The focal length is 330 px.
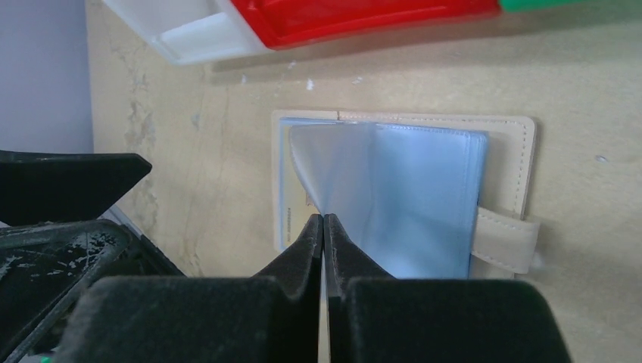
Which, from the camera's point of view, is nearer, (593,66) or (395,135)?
(593,66)

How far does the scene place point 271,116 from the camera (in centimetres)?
23.6

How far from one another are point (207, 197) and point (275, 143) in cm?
11.6

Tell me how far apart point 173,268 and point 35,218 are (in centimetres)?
21.8

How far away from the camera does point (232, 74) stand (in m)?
0.262

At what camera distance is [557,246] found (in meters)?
0.131

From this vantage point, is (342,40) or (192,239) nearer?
(342,40)

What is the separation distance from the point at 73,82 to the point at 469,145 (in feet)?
2.054

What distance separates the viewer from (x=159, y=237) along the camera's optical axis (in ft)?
1.344

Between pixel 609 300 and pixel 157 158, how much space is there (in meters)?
0.403

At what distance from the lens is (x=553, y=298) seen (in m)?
0.135

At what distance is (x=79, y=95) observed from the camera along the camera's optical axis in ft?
1.759

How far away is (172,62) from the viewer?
0.254m

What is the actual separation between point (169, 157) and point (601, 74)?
362 millimetres

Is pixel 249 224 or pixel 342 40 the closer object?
pixel 342 40

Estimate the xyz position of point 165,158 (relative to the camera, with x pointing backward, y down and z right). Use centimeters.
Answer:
(-36.3, -3.2, -18.0)

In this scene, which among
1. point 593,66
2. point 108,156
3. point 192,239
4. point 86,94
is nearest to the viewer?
point 593,66

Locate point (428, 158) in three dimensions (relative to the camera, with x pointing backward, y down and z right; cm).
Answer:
(-15.0, -1.3, 4.6)

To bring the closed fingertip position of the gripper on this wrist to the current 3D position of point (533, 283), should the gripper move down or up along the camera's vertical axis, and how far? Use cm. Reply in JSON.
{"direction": "down", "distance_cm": 2.6}

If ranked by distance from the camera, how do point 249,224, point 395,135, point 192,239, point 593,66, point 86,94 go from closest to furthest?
point 593,66, point 395,135, point 249,224, point 192,239, point 86,94

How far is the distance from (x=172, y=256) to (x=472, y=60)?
0.378 m

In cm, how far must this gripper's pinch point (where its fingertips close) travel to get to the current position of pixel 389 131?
5.5

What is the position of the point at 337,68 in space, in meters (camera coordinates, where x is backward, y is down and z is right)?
(-0.192, -0.070, 0.006)

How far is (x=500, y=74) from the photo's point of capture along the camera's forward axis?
137 millimetres

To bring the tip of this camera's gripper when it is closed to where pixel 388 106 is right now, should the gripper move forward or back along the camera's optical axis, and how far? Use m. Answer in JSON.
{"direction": "forward", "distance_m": 0.024}

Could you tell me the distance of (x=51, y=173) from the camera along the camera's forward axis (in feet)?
0.575

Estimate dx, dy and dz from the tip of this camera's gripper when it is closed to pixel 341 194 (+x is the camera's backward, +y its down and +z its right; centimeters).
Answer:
(-0.1, -1.2, 0.8)
